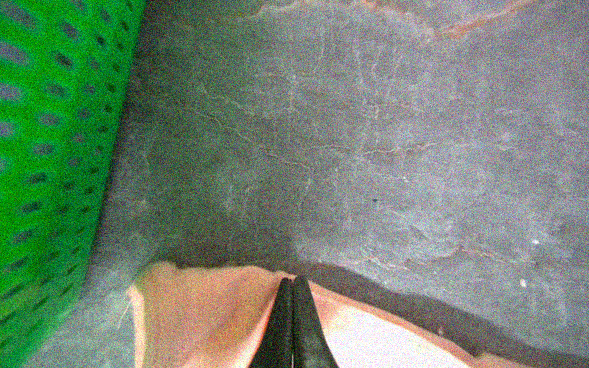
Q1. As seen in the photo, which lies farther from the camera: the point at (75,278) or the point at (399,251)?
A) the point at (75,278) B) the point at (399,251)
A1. B) the point at (399,251)

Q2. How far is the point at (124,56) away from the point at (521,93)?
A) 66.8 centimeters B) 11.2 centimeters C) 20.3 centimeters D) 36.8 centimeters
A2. C) 20.3 centimeters

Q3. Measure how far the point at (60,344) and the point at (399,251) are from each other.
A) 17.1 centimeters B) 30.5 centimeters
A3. A) 17.1 centimeters

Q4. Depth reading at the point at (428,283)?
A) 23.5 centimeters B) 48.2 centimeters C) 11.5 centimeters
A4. C) 11.5 centimeters

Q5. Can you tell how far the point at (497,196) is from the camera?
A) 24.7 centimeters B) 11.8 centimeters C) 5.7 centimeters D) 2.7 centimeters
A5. B) 11.8 centimeters

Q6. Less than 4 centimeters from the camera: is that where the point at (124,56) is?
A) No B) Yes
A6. A) No

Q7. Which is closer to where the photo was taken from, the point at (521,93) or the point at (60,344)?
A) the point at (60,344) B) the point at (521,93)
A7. A) the point at (60,344)

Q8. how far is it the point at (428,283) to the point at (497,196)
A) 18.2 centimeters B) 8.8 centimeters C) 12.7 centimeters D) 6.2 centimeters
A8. D) 6.2 centimeters

